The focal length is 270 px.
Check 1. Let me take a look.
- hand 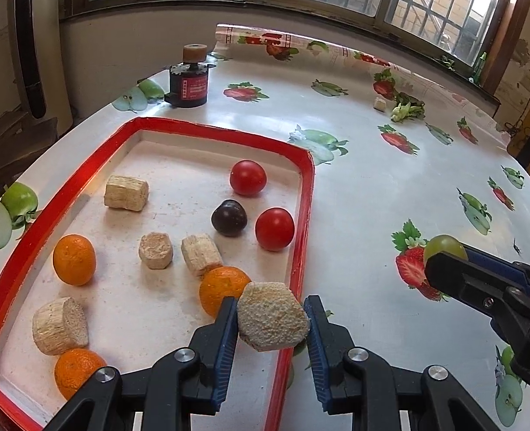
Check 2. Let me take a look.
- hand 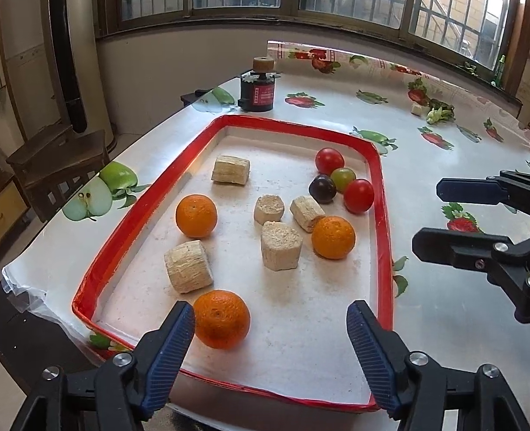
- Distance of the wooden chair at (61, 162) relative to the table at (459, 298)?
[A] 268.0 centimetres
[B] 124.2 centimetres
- B
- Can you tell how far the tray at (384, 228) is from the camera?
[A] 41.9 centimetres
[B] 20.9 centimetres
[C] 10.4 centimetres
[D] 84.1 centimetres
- B
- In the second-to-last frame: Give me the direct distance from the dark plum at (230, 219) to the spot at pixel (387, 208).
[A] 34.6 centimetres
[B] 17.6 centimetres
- B
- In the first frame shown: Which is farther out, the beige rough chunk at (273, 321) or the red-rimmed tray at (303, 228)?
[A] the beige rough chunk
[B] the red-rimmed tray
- B
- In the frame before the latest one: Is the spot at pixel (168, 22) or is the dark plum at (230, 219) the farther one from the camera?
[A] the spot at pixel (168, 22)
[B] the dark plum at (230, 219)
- A
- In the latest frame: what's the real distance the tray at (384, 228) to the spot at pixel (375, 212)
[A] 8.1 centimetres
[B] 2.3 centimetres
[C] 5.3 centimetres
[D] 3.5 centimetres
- D
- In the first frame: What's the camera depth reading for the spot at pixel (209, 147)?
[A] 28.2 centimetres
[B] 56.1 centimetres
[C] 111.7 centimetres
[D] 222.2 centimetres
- A
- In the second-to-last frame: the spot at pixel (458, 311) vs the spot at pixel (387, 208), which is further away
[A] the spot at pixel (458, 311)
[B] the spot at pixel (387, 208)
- B
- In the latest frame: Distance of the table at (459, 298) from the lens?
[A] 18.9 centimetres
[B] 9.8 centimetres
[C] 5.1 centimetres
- A
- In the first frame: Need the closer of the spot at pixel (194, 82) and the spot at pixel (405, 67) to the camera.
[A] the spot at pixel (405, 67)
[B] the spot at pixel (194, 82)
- B
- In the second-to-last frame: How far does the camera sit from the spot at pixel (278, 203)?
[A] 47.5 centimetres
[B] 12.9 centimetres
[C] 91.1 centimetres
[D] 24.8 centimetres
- D
